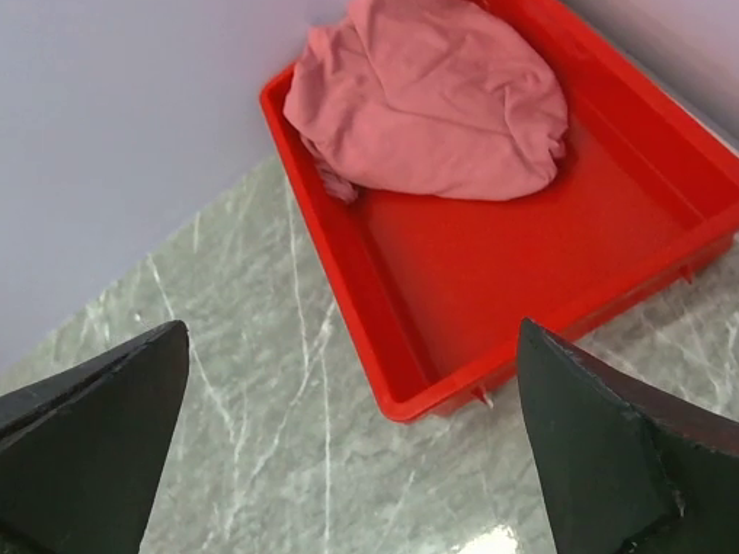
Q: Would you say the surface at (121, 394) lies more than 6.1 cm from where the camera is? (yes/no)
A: Yes
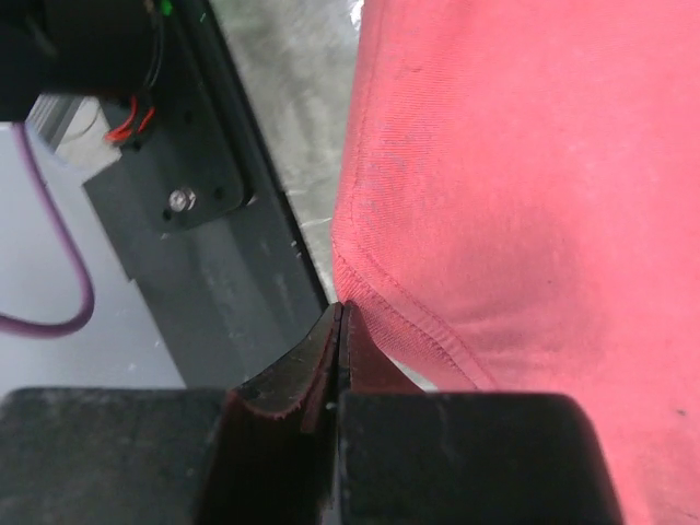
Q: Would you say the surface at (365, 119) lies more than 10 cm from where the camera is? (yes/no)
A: Yes
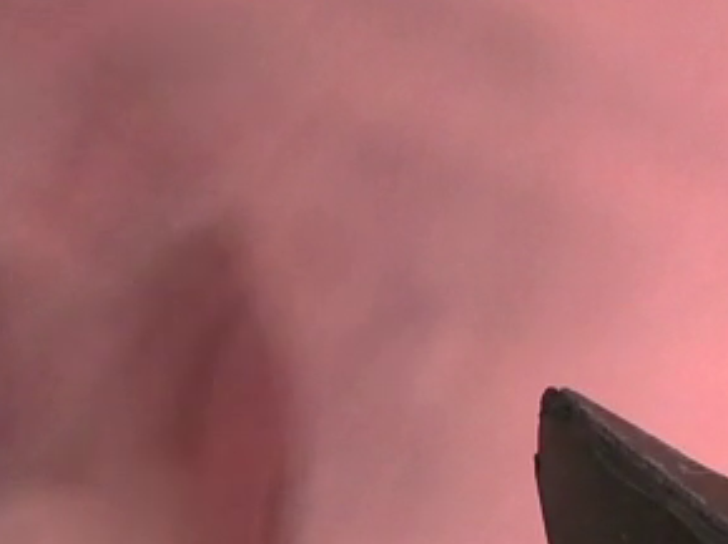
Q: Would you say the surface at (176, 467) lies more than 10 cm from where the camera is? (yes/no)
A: Yes
